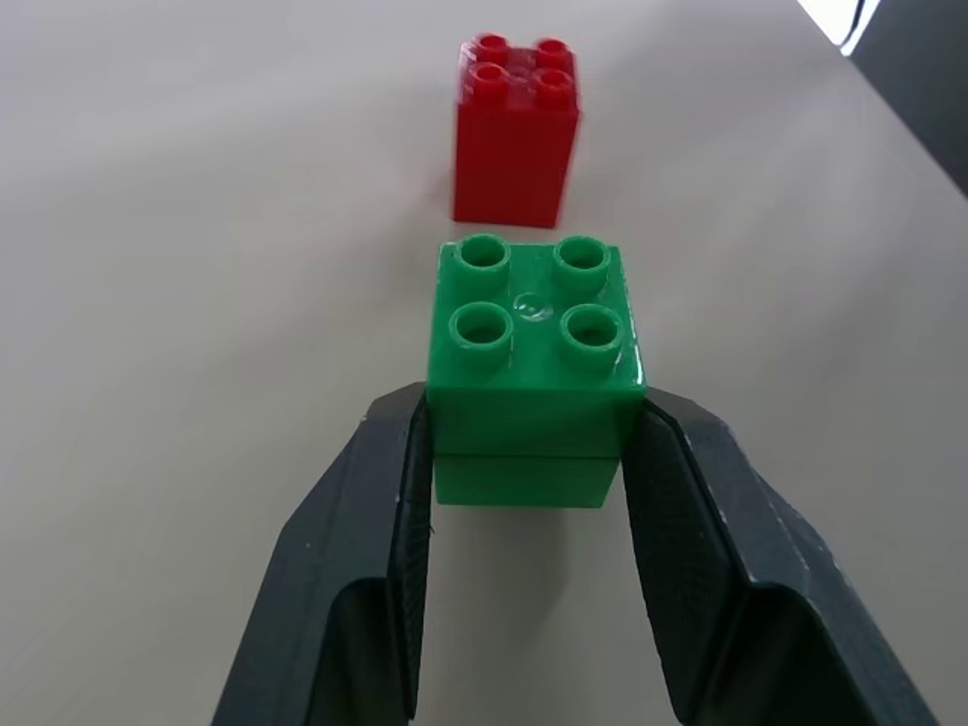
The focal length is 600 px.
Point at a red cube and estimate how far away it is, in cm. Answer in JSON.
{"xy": [519, 112], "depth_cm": 14.7}
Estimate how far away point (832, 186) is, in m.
0.190
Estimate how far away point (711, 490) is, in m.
0.067
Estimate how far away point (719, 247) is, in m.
0.170
